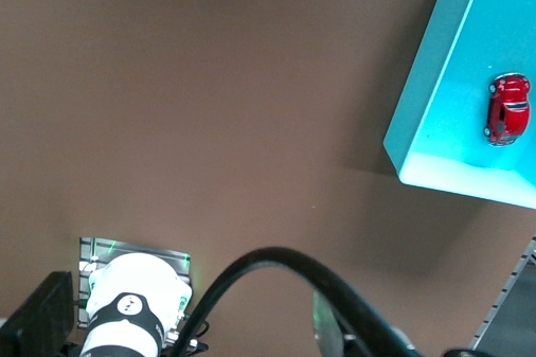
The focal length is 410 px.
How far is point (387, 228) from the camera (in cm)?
65.1
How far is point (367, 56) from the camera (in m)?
0.546
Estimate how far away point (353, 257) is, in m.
0.672
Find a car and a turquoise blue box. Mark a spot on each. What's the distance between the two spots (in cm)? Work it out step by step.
Car: at (510, 89), depth ≈ 54.6 cm
Turquoise blue box: at (493, 25), depth ≈ 53.6 cm
Offset across the image ≈ 8.8 cm
Depth offset = 54.6 − 53.6 = 1.0 cm
Straight-line distance = √(offset across the image² + depth offset²) = √(8.8² + 1.0²) = 8.9 cm
